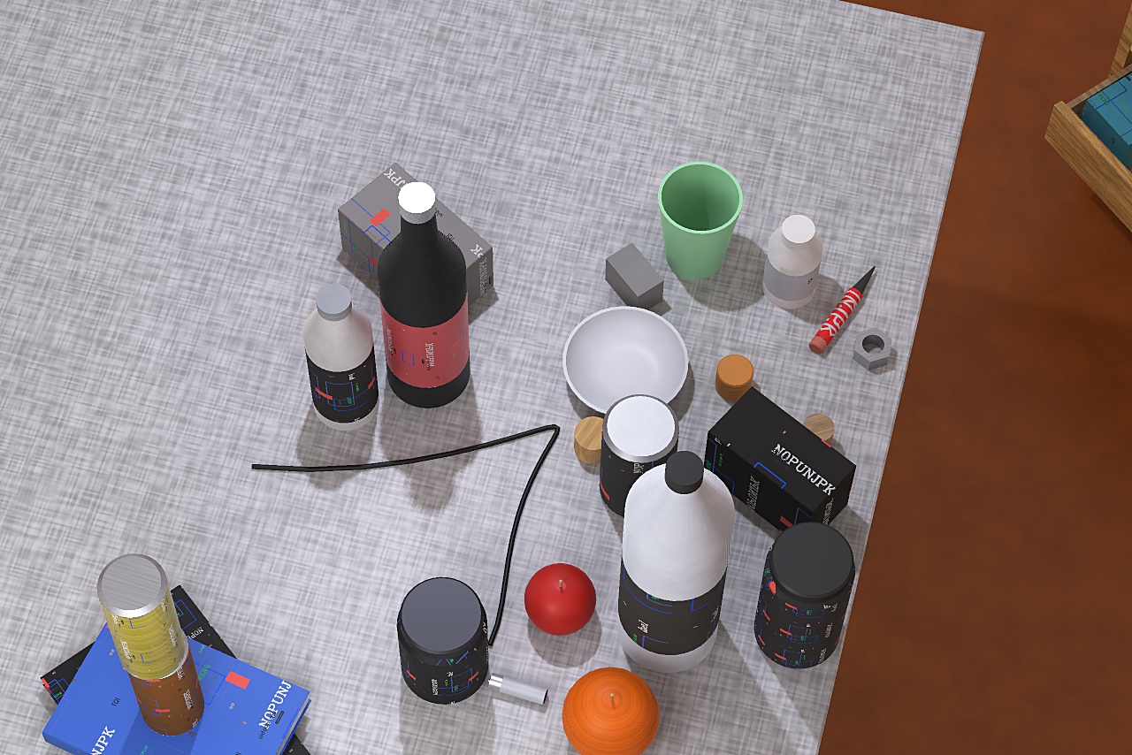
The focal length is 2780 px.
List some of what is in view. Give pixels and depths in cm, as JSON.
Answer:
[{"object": "bottle", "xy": [674, 564], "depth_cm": 220.4}, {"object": "battery", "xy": [517, 688], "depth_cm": 238.1}]

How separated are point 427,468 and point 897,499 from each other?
3.272 feet

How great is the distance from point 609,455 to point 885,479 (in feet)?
3.381

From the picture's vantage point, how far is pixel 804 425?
2.486 metres

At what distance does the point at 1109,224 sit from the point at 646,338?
45.92 inches

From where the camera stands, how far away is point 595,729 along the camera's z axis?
2307 mm

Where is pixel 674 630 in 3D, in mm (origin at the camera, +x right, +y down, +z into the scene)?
(90, 212, 2322)

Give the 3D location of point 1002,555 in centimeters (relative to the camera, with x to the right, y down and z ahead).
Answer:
(51.9, 21.2, 330.8)

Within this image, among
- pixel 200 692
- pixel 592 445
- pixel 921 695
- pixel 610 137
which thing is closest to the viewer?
pixel 200 692

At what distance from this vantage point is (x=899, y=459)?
3367mm

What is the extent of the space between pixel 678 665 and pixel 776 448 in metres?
0.206

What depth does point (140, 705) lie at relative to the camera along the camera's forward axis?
2296 mm

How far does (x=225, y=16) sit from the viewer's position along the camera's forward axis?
272.5cm

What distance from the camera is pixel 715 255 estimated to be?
100.39 inches

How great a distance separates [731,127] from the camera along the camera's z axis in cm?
267.0

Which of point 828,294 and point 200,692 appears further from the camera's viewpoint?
point 828,294

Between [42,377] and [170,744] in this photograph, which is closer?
[170,744]

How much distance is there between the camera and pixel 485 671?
7.806 ft
